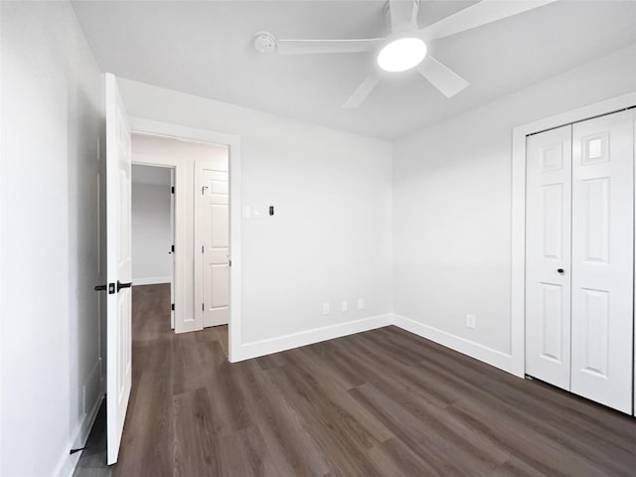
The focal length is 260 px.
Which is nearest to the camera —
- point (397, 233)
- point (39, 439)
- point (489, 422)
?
point (39, 439)

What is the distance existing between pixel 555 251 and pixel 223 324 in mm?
3567

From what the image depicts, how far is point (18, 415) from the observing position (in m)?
0.92

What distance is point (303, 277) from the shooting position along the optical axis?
2.88 meters

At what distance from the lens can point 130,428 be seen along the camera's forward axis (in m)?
1.62

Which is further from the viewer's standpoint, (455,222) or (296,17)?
(455,222)

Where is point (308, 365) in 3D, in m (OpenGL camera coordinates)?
(-0.09, -1.16, -2.43)

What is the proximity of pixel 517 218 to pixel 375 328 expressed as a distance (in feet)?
6.41

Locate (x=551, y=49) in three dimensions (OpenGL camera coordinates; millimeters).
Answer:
(1508, 1225, -1711)

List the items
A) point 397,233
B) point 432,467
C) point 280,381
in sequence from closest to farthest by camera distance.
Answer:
point 432,467
point 280,381
point 397,233

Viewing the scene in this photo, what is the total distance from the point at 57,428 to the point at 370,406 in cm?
171

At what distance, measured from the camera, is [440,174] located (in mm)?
2891

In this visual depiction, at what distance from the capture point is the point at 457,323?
273 centimetres

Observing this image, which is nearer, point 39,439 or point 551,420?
point 39,439

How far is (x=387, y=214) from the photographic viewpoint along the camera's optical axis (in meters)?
3.48

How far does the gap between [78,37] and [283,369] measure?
2673 mm

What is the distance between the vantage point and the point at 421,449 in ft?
4.85

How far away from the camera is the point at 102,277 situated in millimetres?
1915

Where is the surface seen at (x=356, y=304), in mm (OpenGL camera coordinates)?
(467, -806, -3227)

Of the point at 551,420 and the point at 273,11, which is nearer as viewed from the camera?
the point at 273,11

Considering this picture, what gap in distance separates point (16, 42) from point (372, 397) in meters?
2.58

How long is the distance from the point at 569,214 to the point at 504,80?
45.0 inches

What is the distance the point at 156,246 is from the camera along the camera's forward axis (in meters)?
6.75
